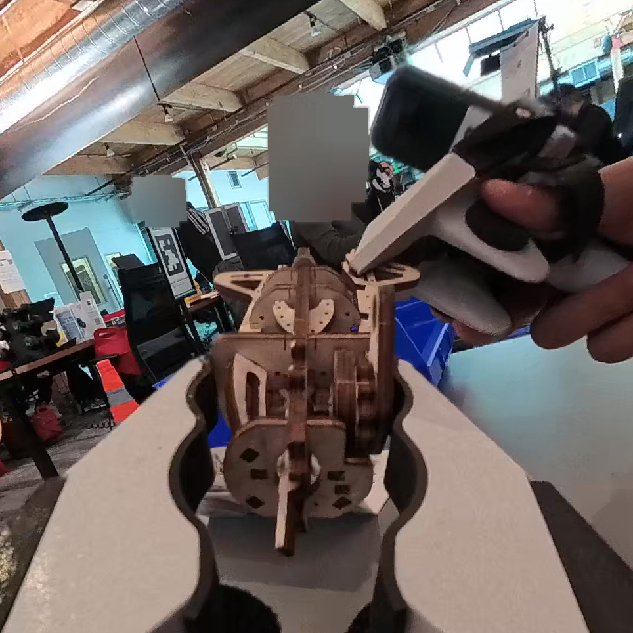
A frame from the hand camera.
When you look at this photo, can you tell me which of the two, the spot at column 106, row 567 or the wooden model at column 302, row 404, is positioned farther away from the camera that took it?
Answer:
The wooden model at column 302, row 404.
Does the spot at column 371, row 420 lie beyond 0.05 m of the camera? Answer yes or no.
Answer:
Yes.
